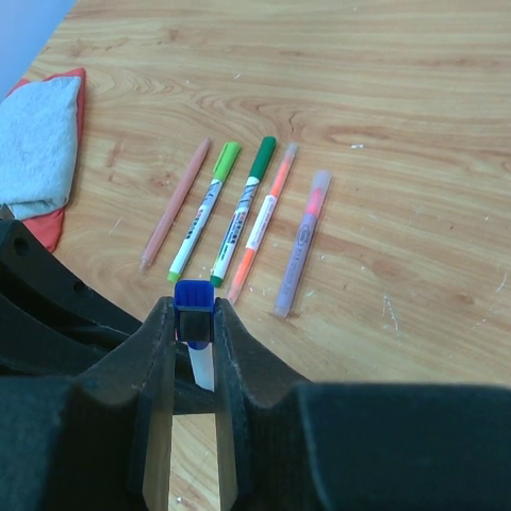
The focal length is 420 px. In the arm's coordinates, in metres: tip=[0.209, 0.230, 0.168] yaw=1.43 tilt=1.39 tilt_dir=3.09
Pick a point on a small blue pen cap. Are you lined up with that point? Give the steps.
Small blue pen cap: pixel (195, 295)
Going straight down, the gripper lands at: (296, 386)
Offset right in the image ≈ 0.011 m (measured in the arm's xy plane; from this camera angle, the point appears left of the landing spot)
Offset up in the image ≈ 0.000 m
Image right, in the arm's axes = (cos(yaw), sin(yaw)) = (cos(1.43), sin(1.43)) = (0.140, 0.990)
Image up, in the arm's axes = (-sin(yaw), cos(yaw)) = (-0.990, 0.140)
Move = offset right × image right + offset up × image up = 0.011 × (0.140, 0.990) + 0.000 × (-0.990, 0.140) = (0.002, 0.011) m
Target = tip + move = (0.209, 0.230) + (0.002, 0.011) = (0.211, 0.241) m
Distance to move = √(0.002² + 0.011²) = 0.011 m
Lined up (within 0.02 m)? 0.011 < 0.02, so yes
